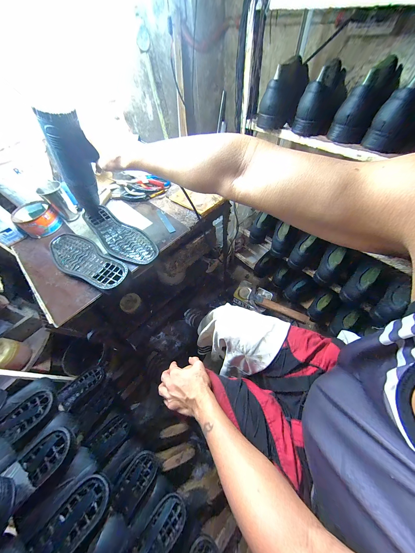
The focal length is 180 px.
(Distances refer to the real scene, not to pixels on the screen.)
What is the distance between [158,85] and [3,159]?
1.605 feet

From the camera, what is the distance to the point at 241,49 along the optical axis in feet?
1.57

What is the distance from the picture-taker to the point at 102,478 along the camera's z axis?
404 millimetres

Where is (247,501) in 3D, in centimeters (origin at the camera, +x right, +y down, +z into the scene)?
(5.1, 28.8, 23.1)

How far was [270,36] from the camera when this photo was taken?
2.051 feet

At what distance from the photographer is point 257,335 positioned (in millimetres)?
477

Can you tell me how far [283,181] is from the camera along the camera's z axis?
0.21 m

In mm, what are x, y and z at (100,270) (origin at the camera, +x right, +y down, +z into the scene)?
(-258, -14, 435)

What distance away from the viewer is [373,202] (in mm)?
175

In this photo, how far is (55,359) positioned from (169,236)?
2.466ft

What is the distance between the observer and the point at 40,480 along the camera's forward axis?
364mm

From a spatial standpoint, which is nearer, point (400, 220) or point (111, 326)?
point (400, 220)

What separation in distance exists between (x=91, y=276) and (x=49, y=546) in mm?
513

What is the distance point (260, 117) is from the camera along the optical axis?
19.59 inches

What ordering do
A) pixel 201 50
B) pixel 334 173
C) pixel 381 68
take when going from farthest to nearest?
pixel 201 50 → pixel 381 68 → pixel 334 173

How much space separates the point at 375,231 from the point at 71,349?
991mm

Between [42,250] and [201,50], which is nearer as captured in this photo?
[42,250]

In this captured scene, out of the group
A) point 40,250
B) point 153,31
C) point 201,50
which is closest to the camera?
point 40,250

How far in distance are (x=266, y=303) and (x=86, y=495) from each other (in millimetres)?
734

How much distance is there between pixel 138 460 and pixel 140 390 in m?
0.24

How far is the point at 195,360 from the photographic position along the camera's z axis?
17.78 inches

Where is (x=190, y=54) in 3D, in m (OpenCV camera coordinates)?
(-0.074, -0.939, 0.766)

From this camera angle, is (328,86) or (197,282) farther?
(197,282)
